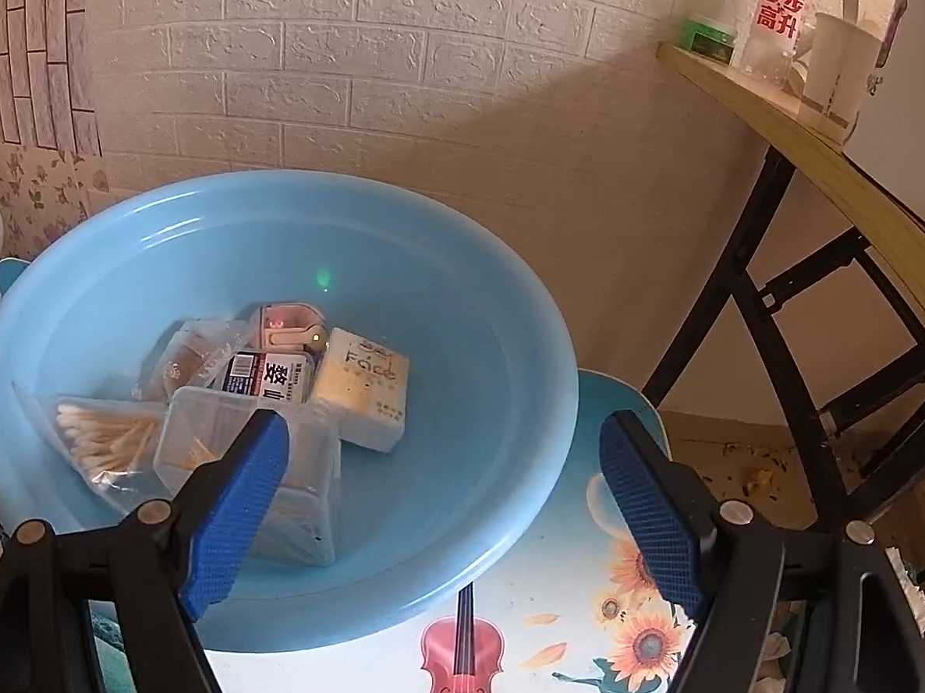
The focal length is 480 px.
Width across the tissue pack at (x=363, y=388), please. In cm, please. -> Approx. 4.7 centimetres.
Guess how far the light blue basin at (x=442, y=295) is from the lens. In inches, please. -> Approx. 9.9 inches.
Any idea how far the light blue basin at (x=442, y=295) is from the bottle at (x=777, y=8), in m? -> Approx. 0.494 metres.
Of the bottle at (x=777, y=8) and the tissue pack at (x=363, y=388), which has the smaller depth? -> The tissue pack.
